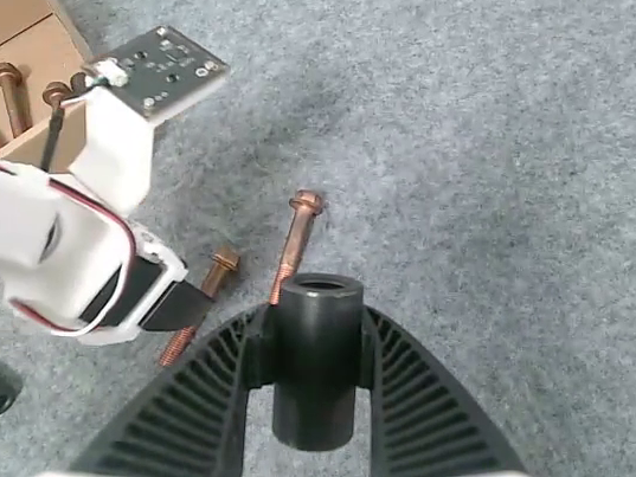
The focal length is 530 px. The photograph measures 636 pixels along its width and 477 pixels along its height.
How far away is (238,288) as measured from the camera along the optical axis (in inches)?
12.60

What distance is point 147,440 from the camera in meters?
0.086

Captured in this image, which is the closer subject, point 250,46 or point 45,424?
point 45,424

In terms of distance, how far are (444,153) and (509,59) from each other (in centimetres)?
7.9

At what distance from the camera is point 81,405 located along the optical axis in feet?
1.031

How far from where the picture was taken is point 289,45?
0.380 meters

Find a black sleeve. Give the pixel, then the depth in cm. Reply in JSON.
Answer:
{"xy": [318, 362], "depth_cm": 11.7}

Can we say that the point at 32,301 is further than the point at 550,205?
No

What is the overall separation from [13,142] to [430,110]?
24.4 centimetres

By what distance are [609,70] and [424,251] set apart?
6.38 inches

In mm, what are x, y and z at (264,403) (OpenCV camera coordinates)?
(-29, 89, 292)

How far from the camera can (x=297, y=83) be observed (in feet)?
1.201

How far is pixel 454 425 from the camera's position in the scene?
0.294 ft

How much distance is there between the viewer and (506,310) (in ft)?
0.921

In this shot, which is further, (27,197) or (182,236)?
(182,236)

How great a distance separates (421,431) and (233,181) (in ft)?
0.911

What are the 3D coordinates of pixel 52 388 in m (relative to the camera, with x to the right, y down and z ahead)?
(-0.154, 0.088, 0.322)

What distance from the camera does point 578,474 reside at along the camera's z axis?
246mm
